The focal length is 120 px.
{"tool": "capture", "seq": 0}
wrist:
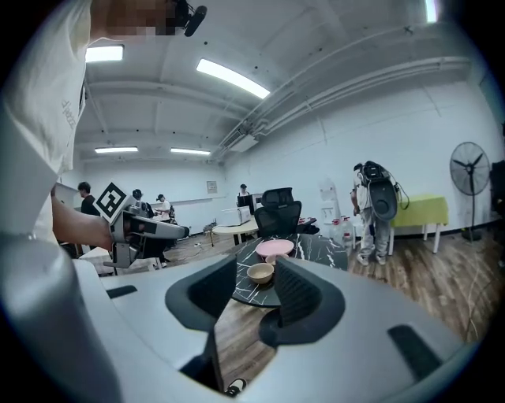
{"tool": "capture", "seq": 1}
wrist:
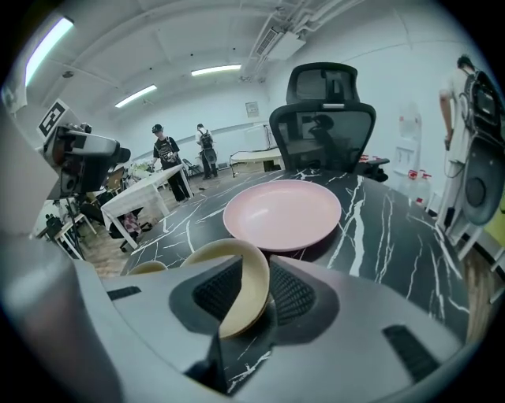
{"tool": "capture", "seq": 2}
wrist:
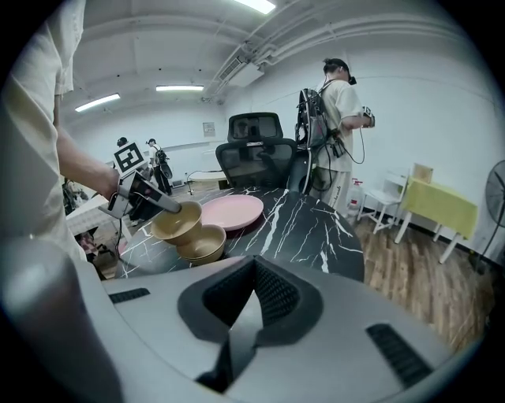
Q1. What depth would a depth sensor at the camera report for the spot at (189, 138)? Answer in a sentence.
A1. The spot at (189, 138) lies at roughly 12 ft from the camera.

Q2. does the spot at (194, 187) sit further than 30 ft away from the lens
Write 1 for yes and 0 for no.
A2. 0

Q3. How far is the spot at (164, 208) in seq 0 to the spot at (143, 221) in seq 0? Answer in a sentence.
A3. Measured point to point, the spot at (164, 208) in seq 0 and the spot at (143, 221) in seq 0 are 13 ft apart.

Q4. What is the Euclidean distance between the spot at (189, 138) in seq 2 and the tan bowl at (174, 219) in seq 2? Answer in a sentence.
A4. The spot at (189, 138) in seq 2 and the tan bowl at (174, 219) in seq 2 are 15 ft apart.

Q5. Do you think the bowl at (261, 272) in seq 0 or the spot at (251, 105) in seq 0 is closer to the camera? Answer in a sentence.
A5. Between the bowl at (261, 272) in seq 0 and the spot at (251, 105) in seq 0, the one more in the foreground is the bowl at (261, 272) in seq 0.

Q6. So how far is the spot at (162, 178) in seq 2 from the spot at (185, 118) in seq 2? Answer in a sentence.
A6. Between the spot at (162, 178) in seq 2 and the spot at (185, 118) in seq 2, the distance is 7 ft.

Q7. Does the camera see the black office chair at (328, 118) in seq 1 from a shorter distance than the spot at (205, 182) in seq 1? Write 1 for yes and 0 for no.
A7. 1

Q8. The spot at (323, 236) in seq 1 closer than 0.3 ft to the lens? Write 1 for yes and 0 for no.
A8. 0

